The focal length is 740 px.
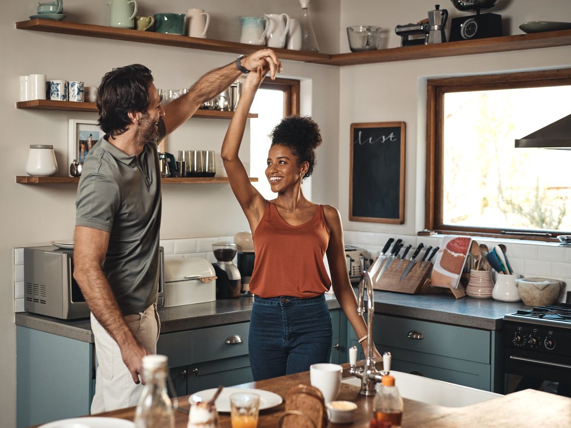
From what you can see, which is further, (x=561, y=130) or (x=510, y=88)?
(x=510, y=88)

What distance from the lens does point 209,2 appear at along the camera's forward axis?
14.5 ft

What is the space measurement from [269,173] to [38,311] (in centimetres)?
141

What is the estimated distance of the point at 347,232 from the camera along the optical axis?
5126mm

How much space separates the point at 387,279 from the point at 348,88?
1398 millimetres

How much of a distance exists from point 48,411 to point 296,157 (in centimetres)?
170

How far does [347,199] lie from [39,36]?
2.34 metres

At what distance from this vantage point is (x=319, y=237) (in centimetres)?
287

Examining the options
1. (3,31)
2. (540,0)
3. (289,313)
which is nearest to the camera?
(289,313)

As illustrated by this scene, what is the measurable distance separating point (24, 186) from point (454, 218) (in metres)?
2.64

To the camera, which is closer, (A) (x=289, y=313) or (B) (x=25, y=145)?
(A) (x=289, y=313)

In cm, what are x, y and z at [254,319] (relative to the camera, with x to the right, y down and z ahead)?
(-12, 40, 279)

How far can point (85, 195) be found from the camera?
7.73 feet

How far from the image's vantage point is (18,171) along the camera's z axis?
363cm

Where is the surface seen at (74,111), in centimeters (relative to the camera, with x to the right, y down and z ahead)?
(-108, -53, 380)

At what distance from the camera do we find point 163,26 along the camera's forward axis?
4030mm

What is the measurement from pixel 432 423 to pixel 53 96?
2.58 metres

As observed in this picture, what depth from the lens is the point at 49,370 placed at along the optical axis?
134 inches

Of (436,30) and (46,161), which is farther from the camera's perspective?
(436,30)

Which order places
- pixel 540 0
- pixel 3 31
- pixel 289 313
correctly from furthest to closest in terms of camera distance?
pixel 540 0
pixel 3 31
pixel 289 313

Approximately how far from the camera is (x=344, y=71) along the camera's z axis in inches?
201

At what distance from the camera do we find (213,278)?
154 inches

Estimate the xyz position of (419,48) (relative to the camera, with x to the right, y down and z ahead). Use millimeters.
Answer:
(803, -992, 4443)
